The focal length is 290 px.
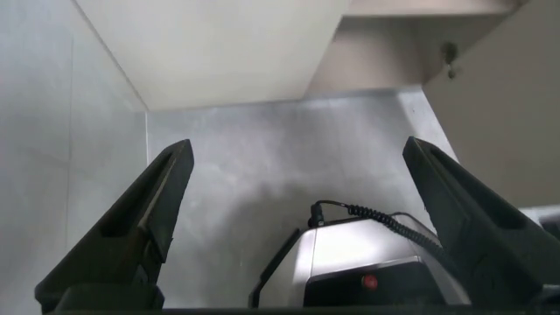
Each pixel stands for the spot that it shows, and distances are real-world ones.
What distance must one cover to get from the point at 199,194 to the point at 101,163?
0.30 metres

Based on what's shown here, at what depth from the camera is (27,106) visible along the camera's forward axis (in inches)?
13.07

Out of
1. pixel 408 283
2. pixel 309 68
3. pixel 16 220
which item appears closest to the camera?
pixel 16 220

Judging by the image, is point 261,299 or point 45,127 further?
point 261,299

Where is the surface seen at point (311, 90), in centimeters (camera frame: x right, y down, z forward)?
(8.9, -18.8, 76.9)

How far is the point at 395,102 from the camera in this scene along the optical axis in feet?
3.18

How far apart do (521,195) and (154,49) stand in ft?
2.77

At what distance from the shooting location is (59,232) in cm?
36.8

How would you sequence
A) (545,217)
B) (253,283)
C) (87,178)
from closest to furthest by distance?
(87,178), (253,283), (545,217)

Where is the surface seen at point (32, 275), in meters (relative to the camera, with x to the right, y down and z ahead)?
(-0.269, 0.125, 0.312)

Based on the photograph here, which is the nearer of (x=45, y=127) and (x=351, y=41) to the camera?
(x=45, y=127)

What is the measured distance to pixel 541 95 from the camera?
1.889ft

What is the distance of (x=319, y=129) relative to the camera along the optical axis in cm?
89.3

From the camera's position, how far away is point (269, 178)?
825mm

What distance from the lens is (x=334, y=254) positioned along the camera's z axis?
560 mm

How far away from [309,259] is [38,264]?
412 mm

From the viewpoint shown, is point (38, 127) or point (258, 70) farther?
point (258, 70)

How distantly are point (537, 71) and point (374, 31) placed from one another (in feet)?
1.37

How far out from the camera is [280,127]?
871mm

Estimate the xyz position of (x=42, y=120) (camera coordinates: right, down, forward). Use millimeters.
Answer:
(-296, -51, 357)

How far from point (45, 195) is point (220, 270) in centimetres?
47.1

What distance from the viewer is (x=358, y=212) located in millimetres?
585

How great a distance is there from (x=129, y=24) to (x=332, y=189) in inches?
25.20
